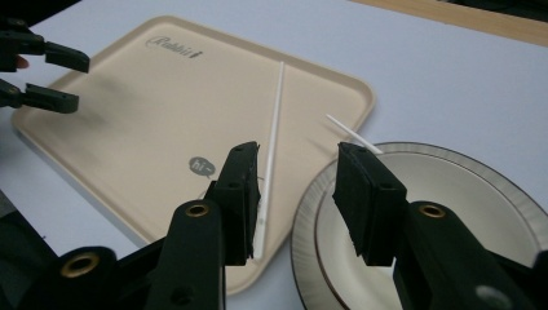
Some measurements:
How much deeper does the point at (487, 215) sit in the image than the point at (213, 202)?
[a] 0.188 m [b] 0.096 m
[b] 0.096 m
From the viewpoint of this shot, is the point at (47, 136) under 0.1 m away?
[a] No [b] Yes
[a] No
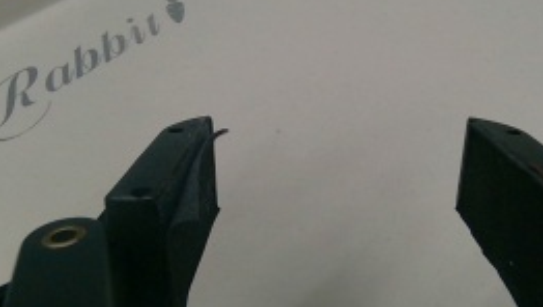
How much deeper does the point at (19, 17) sit in the image than the point at (27, 206)?
[a] 0.022 m [b] 0.010 m [c] 0.046 m
[c] 0.046 m
From the viewpoint of this shot, is the point at (340, 216) under 0.3 m away?
[a] Yes [b] No
[a] Yes
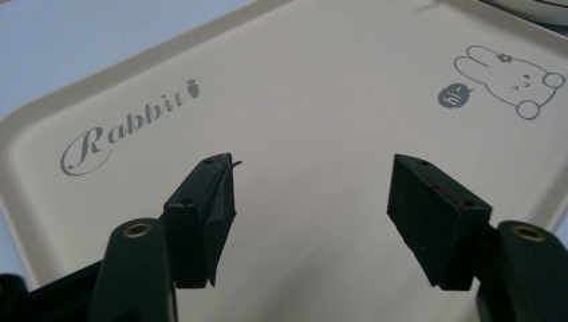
How much deeper does the point at (395, 14) sit in the image than the point at (50, 199)?
[a] 0.109 m [b] 0.161 m [c] 0.050 m [d] 0.074 m
[a] 0.109 m
From the viewpoint of this shot, is the point at (373, 35) under 0.11 m away?
[a] Yes [b] No
[b] No
